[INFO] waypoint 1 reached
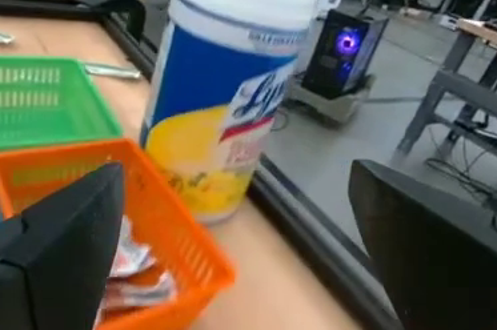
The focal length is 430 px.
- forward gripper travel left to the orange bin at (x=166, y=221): 16.2 cm
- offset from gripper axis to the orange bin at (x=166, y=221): left 3.1 cm and down 13.1 cm
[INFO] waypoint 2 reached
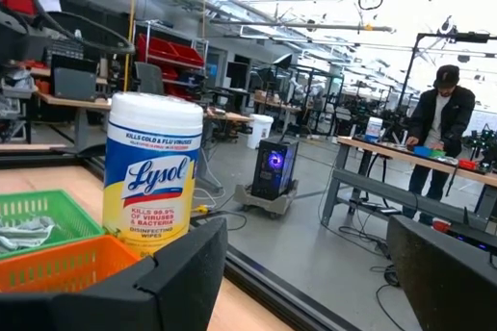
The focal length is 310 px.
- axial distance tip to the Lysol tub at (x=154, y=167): 22.3 cm
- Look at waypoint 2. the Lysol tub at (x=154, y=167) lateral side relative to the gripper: left
